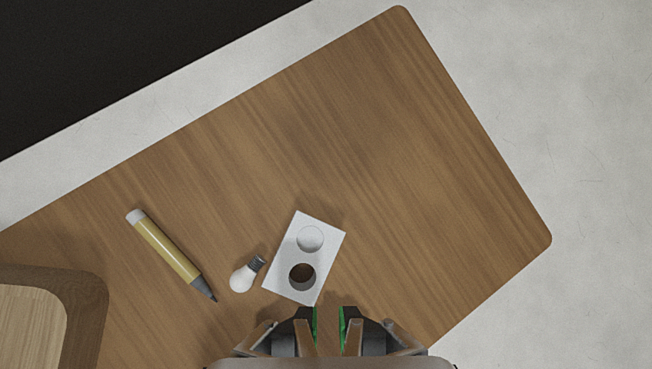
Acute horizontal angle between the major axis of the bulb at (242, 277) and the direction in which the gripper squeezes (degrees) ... 48 deg
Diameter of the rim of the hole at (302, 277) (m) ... 0.023 m
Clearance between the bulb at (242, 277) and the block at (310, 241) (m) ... 0.004 m
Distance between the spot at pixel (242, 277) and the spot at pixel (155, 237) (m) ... 0.078 m
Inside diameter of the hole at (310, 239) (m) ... 0.023 m
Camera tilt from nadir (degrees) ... 9 deg
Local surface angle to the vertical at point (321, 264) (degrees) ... 90 deg
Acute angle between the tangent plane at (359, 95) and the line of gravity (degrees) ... 90 deg
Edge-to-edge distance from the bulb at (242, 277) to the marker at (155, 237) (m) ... 0.017 m
